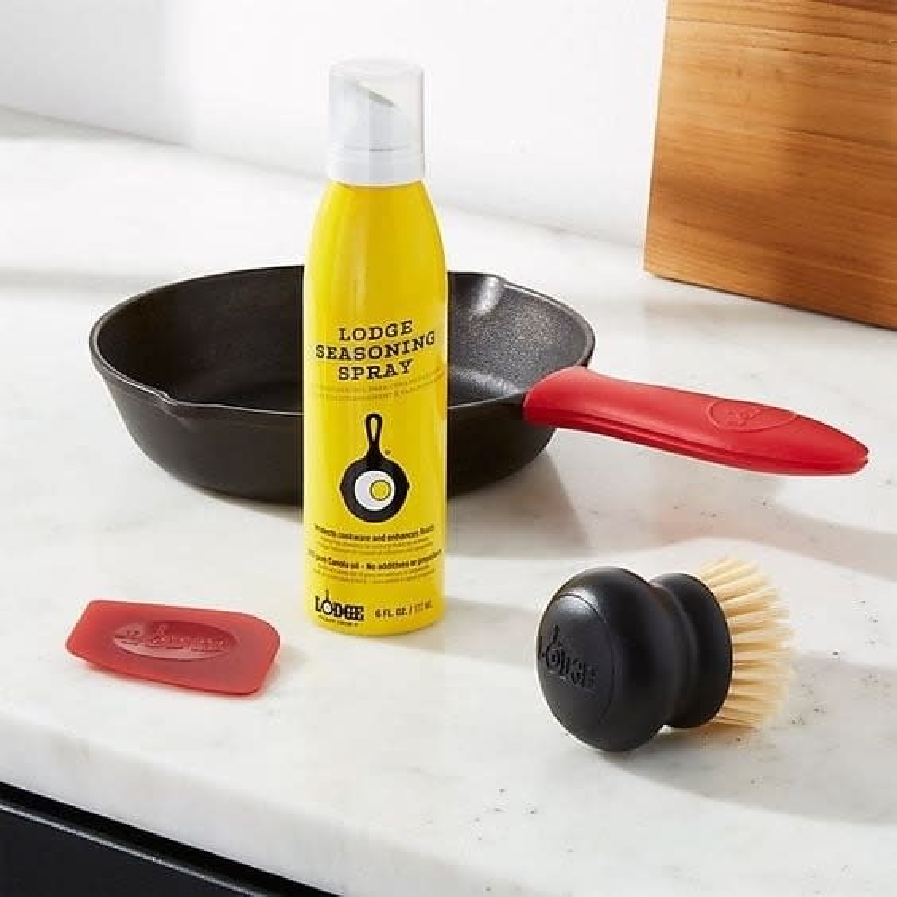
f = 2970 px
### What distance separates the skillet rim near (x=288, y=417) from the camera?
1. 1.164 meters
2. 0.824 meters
1

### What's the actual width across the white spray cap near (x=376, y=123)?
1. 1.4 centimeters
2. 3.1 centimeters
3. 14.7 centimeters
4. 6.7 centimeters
2

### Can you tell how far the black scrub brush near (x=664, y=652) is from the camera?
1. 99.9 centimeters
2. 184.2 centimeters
1

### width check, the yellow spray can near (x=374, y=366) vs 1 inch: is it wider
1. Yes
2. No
1

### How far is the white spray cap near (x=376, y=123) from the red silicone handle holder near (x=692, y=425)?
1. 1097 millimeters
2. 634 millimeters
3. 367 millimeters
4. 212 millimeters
4

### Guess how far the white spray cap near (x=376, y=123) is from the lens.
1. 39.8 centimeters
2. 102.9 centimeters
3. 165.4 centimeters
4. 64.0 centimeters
2

